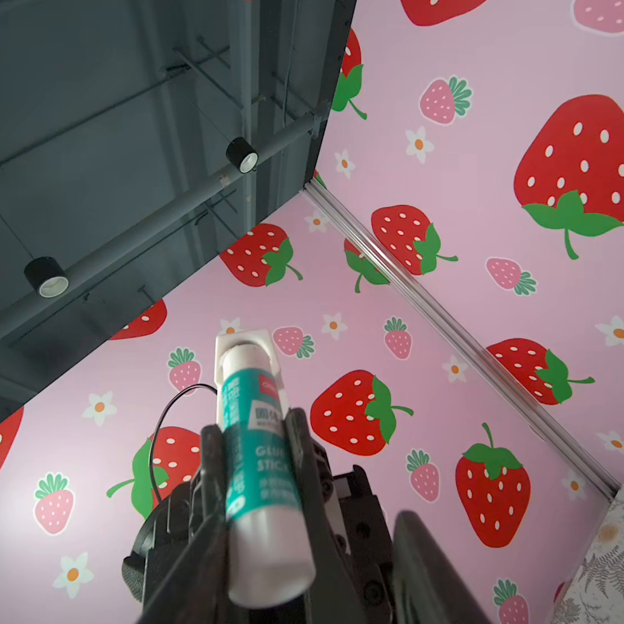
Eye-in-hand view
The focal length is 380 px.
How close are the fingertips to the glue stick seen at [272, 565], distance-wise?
0.014 meters, roughly.
